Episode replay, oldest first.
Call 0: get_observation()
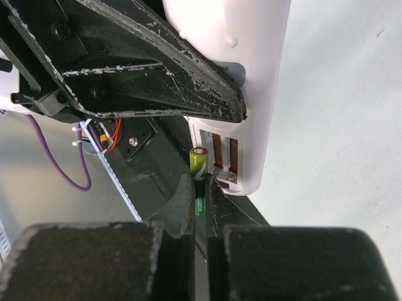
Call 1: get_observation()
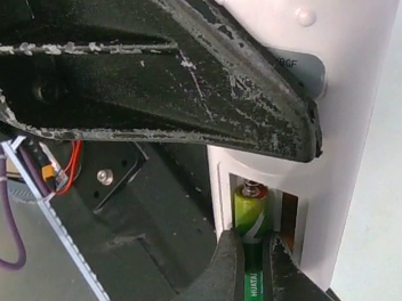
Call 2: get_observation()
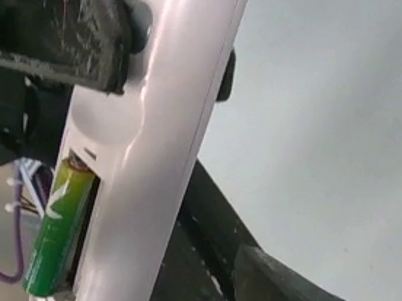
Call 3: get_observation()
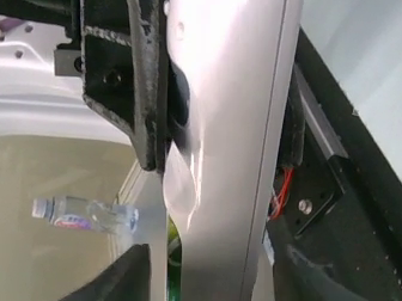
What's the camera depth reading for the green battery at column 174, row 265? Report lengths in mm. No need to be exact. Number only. 123
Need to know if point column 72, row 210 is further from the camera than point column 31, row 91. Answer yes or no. Yes
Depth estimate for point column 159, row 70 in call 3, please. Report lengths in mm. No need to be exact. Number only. 101
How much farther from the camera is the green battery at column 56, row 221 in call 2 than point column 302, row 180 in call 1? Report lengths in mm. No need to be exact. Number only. 37
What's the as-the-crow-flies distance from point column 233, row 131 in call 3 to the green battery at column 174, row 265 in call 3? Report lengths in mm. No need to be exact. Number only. 47
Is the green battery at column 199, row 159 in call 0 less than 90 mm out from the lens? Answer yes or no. No
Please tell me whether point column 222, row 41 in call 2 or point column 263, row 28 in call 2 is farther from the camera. point column 263, row 28 in call 2
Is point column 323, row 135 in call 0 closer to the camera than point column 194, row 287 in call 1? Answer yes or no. No
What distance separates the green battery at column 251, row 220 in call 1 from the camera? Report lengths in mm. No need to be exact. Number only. 134
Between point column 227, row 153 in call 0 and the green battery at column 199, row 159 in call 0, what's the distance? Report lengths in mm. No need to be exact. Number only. 18
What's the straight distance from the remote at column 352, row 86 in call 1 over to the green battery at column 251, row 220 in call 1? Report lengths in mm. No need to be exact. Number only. 54
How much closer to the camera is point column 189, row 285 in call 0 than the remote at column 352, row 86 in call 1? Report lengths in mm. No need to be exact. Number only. 29
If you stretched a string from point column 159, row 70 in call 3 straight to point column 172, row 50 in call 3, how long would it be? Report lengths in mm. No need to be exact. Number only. 5
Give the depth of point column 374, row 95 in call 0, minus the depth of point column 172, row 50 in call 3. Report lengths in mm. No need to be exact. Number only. 166
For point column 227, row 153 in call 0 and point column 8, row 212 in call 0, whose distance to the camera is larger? point column 8, row 212 in call 0
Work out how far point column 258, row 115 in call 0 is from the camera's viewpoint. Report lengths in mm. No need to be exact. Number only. 112
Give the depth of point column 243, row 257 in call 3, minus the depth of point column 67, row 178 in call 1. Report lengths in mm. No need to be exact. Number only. -321
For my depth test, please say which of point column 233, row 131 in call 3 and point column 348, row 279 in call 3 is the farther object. point column 348, row 279 in call 3
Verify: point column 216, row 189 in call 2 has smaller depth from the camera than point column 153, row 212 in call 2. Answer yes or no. No
